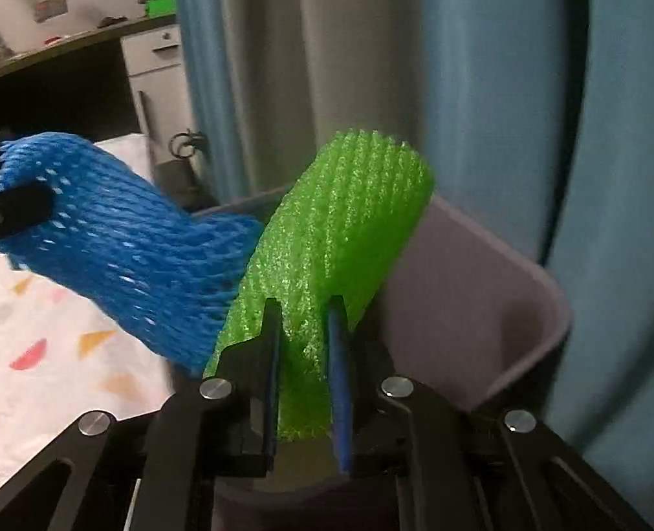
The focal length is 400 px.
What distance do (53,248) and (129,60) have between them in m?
1.296

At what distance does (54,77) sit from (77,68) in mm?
120

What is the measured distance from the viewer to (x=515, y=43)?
0.185m

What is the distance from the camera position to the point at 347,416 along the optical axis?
0.076 m

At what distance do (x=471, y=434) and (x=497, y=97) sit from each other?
0.700 ft

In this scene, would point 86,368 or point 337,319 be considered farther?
point 86,368

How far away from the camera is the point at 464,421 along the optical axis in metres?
0.076

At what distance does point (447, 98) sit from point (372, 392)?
10.59 inches

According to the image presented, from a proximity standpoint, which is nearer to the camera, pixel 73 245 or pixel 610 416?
pixel 73 245

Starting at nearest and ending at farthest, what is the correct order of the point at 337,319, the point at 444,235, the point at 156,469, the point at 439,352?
the point at 156,469, the point at 337,319, the point at 444,235, the point at 439,352

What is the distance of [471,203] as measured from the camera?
0.936 ft

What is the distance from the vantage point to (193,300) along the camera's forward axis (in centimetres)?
15.9

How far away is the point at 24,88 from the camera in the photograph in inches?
44.39

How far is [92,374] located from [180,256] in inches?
5.54

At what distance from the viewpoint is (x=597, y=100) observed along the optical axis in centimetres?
15.1

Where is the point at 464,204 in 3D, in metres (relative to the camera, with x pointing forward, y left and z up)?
(0.295, -0.107, 0.046)

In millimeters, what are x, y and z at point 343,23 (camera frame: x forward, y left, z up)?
(298, -16, 206)

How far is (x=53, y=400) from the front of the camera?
0.208 m

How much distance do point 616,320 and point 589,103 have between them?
0.112 metres

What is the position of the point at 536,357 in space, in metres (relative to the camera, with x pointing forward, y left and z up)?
(0.188, -0.111, -0.051)

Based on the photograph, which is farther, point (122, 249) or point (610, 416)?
point (610, 416)

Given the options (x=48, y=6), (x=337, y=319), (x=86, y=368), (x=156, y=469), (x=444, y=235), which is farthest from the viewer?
(x=48, y=6)

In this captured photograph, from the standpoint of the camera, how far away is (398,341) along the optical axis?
1.423 feet
